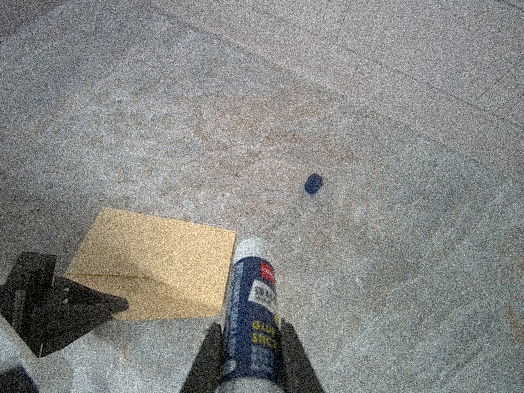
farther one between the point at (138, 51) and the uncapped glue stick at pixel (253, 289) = The point at (138, 51)
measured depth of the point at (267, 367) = 6.4 cm
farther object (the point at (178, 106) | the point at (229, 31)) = The point at (229, 31)
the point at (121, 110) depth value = 43.3 cm
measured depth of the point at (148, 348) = 27.6 cm
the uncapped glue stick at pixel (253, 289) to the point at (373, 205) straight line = 36.8 cm
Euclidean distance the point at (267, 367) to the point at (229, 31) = 65.5 cm
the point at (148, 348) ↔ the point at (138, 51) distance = 56.0 cm
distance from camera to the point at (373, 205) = 40.4 cm
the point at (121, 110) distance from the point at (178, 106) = 10.8 cm
